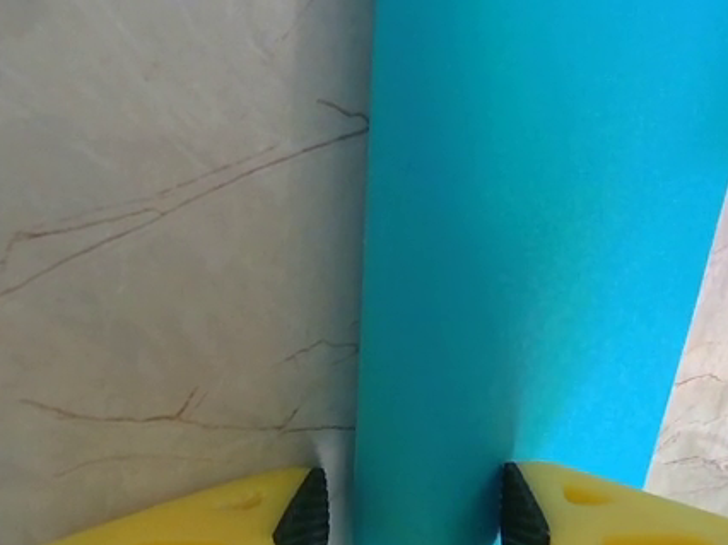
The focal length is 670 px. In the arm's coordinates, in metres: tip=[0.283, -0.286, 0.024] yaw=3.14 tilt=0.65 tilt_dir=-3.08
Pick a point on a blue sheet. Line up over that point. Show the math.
Blue sheet: at (578, 0)
Spot straight below the gripper: (406, 492)
Gap right in the picture: about 0.029 m
Gap up in the picture: about 0.064 m
Picture right, in the arm's axes = (cos(yaw), sin(yaw)) = (cos(3.14), sin(3.14)) = (-1.000, 0.002)
Picture up, in the arm's axes = (-sin(yaw), cos(yaw)) = (-0.002, -1.000)
Move = gap right * picture right + gap up * picture up = 0.029 * (-1.000, 0.002) + 0.064 * (-0.002, -1.000) = (-0.029, -0.064) m
Target = tip + move = (0.283, -0.286) + (-0.029, -0.064) = (0.254, -0.350) m
Length of the move = sqrt((-0.029)^2 + (-0.064)^2) = 0.070 m
Lined up before moving (within 0.02 m)? 0.070 >= 0.02, so no
